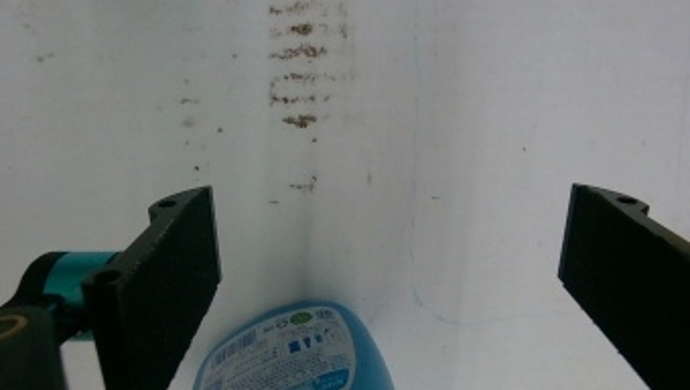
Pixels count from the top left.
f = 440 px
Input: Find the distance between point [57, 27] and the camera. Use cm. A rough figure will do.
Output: About 19cm
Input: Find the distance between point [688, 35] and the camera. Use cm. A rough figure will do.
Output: About 27cm
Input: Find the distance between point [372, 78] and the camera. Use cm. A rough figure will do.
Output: About 23cm
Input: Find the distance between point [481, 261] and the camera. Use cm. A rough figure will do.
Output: About 26cm
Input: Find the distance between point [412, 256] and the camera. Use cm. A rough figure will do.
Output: About 25cm
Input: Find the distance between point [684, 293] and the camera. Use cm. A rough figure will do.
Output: About 7cm
